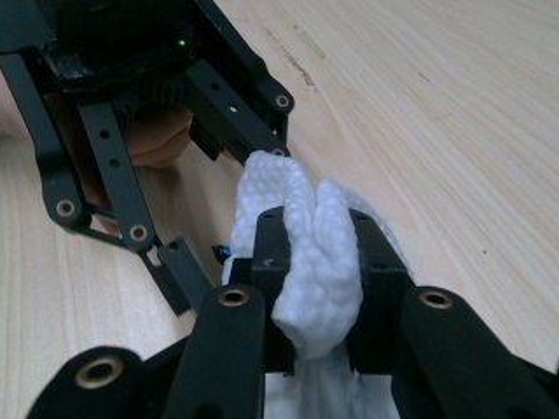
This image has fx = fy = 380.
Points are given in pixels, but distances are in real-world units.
### Can you estimate how far point (222, 243) is from point (444, 53)?
Roughly 24.0 centimetres.

### Can you estimate how far point (341, 383) is from point (360, 114)?
Roughly 21.0 centimetres.

### Can you estimate how far point (219, 262) is from point (402, 41)?
Roughly 24.8 centimetres.

